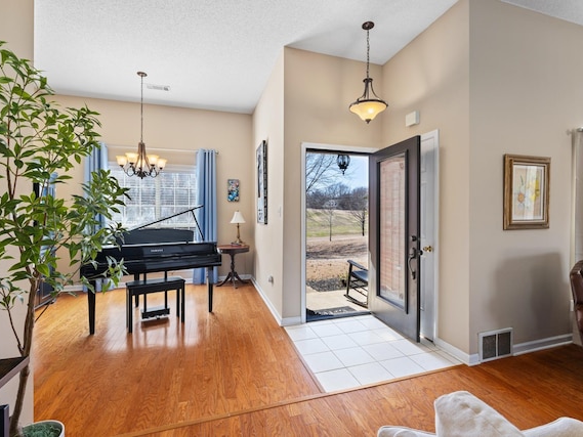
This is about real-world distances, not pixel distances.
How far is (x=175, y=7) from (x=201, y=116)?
2.77 meters

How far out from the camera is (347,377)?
7.52 ft

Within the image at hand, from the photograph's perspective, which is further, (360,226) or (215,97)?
(360,226)

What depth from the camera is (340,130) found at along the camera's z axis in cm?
352

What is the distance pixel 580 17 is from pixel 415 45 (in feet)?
5.01

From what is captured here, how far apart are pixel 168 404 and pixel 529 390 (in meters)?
2.63

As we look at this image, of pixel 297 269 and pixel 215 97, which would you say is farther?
pixel 215 97

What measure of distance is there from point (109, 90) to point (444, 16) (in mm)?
4772

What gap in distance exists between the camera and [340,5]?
2.63m

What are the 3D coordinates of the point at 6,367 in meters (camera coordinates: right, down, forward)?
(-1.05, 0.55, 1.10)

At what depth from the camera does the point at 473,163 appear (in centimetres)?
240

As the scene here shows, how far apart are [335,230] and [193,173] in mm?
3042

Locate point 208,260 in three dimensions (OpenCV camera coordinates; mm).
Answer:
(-1069, 546, 3733)

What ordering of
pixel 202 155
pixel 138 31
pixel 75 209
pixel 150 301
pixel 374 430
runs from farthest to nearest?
pixel 202 155 > pixel 150 301 > pixel 138 31 > pixel 374 430 > pixel 75 209

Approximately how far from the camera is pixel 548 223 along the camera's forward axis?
8.65 feet

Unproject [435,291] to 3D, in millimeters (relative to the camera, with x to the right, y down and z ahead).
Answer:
(1459, 732, 2784)

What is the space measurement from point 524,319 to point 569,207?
124cm

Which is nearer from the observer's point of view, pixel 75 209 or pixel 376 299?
pixel 75 209

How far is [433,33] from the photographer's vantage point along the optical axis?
2798mm

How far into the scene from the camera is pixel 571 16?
2.64m

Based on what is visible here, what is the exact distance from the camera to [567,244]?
2715 mm

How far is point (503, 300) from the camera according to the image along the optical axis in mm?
2512

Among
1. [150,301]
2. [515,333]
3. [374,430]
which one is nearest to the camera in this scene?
[374,430]
